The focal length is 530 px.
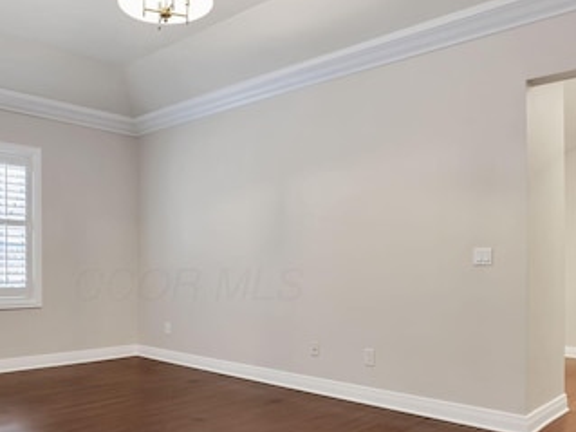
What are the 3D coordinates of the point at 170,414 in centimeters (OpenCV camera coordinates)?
(-87, 148, 371)

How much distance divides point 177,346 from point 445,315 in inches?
119

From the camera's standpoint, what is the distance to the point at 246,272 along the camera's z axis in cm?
522

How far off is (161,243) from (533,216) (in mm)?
3784

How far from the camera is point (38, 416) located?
136 inches

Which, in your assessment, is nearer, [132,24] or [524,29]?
[524,29]

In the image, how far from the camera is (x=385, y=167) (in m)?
4.39

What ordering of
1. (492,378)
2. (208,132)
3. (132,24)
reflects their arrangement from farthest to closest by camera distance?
1. (208,132)
2. (132,24)
3. (492,378)

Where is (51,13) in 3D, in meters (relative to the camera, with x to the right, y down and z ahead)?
(-1.96, -1.66, 4.29)

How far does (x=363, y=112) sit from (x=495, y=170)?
114 centimetres

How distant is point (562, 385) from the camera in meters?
4.34

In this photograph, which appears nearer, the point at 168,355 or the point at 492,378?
the point at 492,378

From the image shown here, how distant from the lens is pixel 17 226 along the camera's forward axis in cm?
515

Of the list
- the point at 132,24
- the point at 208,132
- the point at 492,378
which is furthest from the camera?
the point at 208,132

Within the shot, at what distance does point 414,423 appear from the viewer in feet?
12.4

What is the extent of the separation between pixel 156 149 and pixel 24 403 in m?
3.42

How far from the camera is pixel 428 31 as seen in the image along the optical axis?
4.15 metres

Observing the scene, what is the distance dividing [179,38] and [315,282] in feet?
8.30

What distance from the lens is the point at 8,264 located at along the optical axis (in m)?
5.03

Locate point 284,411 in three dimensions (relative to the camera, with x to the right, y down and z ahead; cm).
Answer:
(-3, 150, 396)

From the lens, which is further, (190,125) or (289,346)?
(190,125)

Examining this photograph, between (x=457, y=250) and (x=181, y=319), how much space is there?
121 inches

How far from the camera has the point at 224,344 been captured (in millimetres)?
5323
